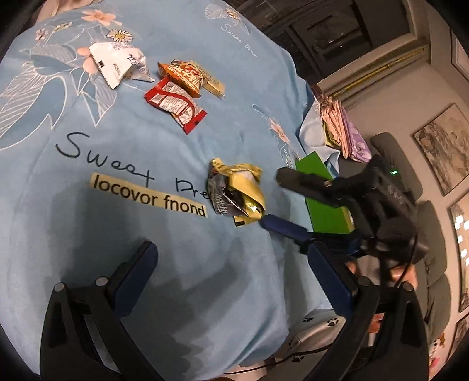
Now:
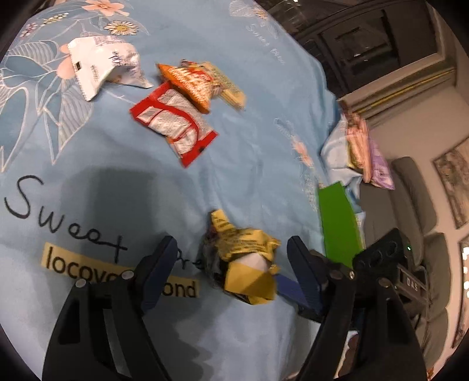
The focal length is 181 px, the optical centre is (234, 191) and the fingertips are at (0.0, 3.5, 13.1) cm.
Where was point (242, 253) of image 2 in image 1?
[239, 170]
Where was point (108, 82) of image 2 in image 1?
[123, 77]
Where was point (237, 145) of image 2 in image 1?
[222, 121]
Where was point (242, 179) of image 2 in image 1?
[230, 144]
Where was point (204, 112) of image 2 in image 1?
[196, 96]
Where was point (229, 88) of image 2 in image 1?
[211, 80]
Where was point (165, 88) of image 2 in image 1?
[166, 80]
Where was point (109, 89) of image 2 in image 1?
[125, 82]
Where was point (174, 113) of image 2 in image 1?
[175, 97]
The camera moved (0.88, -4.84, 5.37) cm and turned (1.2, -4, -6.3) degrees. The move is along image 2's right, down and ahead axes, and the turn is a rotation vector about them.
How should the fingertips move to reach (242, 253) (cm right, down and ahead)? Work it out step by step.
Match in image 1: (239, 170)
Lens distortion: small
With the camera's turn undone = (239, 170) rotated by (-1.2, 4, 6.3) degrees = (254, 175)
Disparity in y = 175 - 253 = -78 px
Pixels from centre = 175 - 191 = -16 px
Depth = (focal length · move down - pixels from centre · move ahead) / disparity = (181 · (-4.84) - (-16) · 5.37) / (-78) = (-876.04 - (-85.92)) / (-78) = -790.12 / (-78) = 10.1 cm
Right of the camera ≈ 0.5 cm
Down from the camera ≈ 3.6 cm
Offset = (right, down, depth) - fingertips = (0.5, 3.6, 10.1) - (0.0, 3.5, 13.1) = (0.5, 0.1, -3.0) cm
Would closing now pinch that exact spot? maybe
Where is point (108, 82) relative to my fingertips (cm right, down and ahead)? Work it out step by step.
Match in image 1: (123, 77)
Lens distortion: too large to triangulate
Depth ≈ 11.2 cm
Right of the camera ≈ -11.7 cm
Down from the camera ≈ -10.1 cm
Offset = (right, down, depth) - fingertips = (-11.7, -10.1, 11.2) - (0.0, 3.5, 13.1) = (-11.7, -13.6, -1.9) cm
Would closing now pinch that exact spot? no
